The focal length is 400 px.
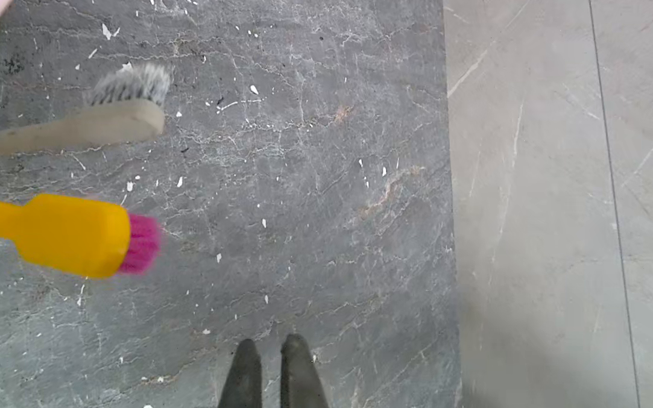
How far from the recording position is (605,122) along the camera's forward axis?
566mm

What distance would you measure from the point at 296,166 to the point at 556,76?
43.7 cm

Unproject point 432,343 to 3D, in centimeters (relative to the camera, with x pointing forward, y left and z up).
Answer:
(55.7, -12.5, -15.7)

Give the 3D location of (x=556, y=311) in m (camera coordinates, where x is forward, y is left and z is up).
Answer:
(0.603, -0.294, -0.125)

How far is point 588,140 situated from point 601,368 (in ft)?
0.863

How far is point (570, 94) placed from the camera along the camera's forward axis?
0.588 metres

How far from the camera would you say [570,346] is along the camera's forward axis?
0.593 meters

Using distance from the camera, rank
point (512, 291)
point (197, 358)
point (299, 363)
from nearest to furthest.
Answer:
point (299, 363)
point (197, 358)
point (512, 291)

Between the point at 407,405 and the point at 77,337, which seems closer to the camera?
the point at 77,337

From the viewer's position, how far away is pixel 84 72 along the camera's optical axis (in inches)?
8.73

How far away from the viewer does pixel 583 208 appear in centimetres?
58.2

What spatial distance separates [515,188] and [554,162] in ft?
0.192

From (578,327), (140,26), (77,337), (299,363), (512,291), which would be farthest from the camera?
(512,291)

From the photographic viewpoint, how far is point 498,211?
0.641m

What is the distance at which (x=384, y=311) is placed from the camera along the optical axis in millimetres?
474

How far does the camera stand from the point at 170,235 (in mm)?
270

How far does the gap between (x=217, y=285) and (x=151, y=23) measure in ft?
0.599

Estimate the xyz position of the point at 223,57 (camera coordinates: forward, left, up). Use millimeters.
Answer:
(303, 82, 110)

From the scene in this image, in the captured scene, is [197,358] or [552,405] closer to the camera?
[197,358]

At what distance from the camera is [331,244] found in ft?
1.327

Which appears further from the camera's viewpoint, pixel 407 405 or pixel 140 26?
pixel 407 405

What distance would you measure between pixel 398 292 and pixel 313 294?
0.488 ft

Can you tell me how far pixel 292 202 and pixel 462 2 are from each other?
0.504 metres
